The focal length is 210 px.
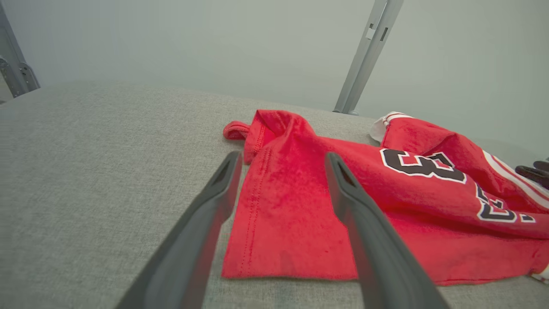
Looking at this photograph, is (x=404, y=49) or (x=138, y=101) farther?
(x=404, y=49)

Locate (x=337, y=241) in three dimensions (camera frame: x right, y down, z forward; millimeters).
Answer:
(52, 76, 168)

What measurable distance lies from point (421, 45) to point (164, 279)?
0.78m

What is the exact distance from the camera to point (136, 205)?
0.17m

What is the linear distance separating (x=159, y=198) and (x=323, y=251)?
14.1 cm

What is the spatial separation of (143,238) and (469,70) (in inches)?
35.70

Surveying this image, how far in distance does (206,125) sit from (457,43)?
748 mm

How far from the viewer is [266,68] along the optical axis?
0.62 metres

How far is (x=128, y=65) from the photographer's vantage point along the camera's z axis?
60.8cm

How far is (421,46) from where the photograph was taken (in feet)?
1.94

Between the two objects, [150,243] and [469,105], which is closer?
[150,243]

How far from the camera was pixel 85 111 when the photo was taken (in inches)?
10.02

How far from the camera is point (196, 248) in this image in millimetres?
62

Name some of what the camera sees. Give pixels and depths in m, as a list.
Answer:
- grey metal post (364, 56): 0.608 m

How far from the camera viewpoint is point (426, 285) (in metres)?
0.05

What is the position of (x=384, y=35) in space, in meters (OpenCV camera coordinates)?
(0.311, -0.314, 0.577)

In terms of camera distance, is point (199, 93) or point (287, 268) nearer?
point (287, 268)

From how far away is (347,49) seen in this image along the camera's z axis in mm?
591
